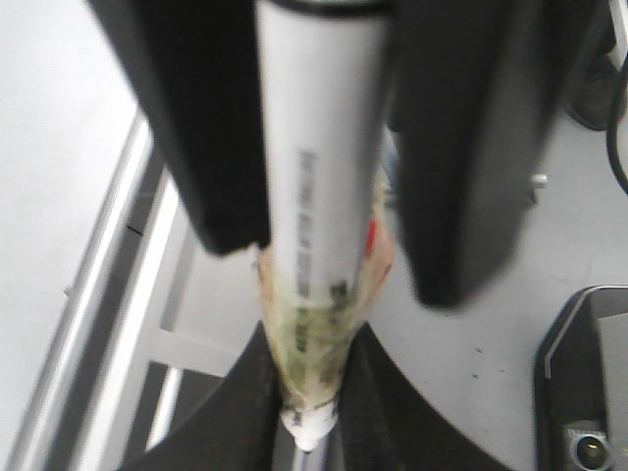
[request] I'm wondering how far pixel 115,144 is from pixel 17,91. Use cm. Roughly is fine.
[reply] 7 cm.
[request] which one is more distant pixel 17,91 or pixel 222,190
[reply] Pixel 17,91.
[request] Pixel 102,204 is further than pixel 273,439 by how much? Use cm. Roughly is fine.
[reply] 21 cm.
[request] If you stretched a string from pixel 579,209 straight to pixel 78,226, how long would it be? Use cm. Roughly is fine.
[reply] 98 cm.
[request] Are the camera and pixel 115,144 separated by more than 10 cm? True or false?
[reply] True.
[request] Pick the nearer of pixel 579,209 and pixel 78,226.
[reply] Pixel 78,226.
